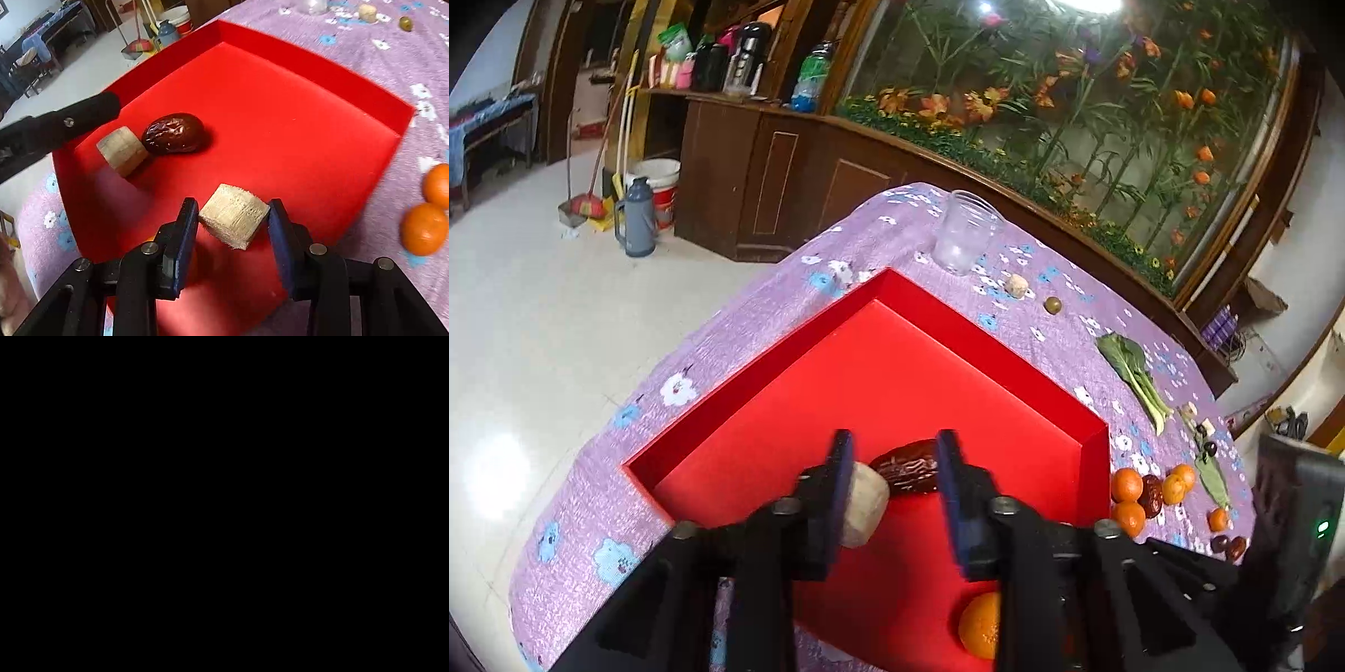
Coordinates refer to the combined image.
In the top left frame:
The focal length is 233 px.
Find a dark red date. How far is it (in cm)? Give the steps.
Pixel: (175, 134)
Edge pixels: (174, 113), (177, 154)
Apparent size = sqrt((177 - 174)^2 + (154 - 113)^2) = 41 px
Physical size ≈ 3.2 cm
Distance from the camera = focal length * physical size / apparent size = 233 * 3.2 / 41 = 18.2 cm
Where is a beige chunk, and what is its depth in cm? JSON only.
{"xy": [122, 150], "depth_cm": 16.2}
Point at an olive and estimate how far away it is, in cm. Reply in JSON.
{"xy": [406, 24], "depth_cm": 23.6}
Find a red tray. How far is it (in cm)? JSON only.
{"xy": [290, 95], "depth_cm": 19.9}
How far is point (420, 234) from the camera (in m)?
0.092
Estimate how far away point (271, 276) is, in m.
0.119
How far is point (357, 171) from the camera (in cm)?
14.7
